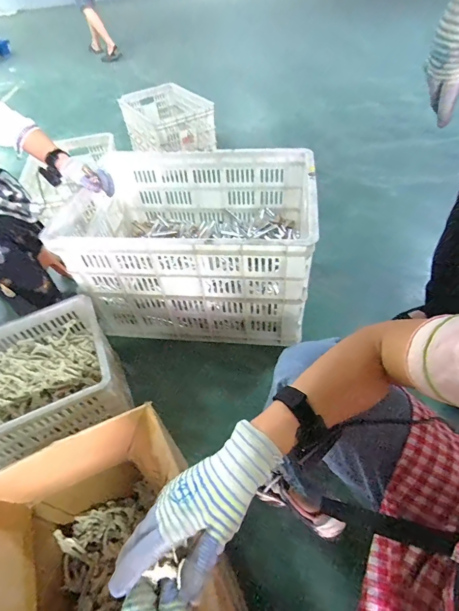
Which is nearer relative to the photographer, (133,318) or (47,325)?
(47,325)

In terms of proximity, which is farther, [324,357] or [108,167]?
[108,167]

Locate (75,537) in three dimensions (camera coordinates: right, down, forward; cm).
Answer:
(-30.9, 46.4, 67.3)

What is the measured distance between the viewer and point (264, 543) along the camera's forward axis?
70.4 cm

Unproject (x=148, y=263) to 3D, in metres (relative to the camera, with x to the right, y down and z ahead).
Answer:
(-0.202, -0.107, 0.843)

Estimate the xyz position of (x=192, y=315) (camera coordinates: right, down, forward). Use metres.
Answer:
(-0.111, 0.031, 0.996)

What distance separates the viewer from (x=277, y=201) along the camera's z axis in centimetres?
113.8

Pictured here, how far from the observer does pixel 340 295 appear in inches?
45.62

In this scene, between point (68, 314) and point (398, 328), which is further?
point (68, 314)

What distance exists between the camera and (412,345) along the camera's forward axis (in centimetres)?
33.8

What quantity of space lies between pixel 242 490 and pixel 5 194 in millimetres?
1046

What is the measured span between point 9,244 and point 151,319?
41.9cm

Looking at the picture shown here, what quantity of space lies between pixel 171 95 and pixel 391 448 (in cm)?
205.6

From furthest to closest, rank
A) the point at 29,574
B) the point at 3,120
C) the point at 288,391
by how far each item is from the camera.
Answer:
the point at 3,120, the point at 29,574, the point at 288,391

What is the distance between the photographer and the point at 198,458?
0.81m

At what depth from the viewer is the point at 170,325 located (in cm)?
104.6

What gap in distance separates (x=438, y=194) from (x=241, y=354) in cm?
107.8

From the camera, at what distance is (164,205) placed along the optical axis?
48.29 inches

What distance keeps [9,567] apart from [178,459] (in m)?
0.28

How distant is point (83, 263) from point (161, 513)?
2.323 ft

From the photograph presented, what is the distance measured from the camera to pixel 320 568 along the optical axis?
68.2 centimetres

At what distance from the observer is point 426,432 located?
1.393 feet

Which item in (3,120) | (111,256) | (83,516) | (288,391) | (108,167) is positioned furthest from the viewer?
(108,167)
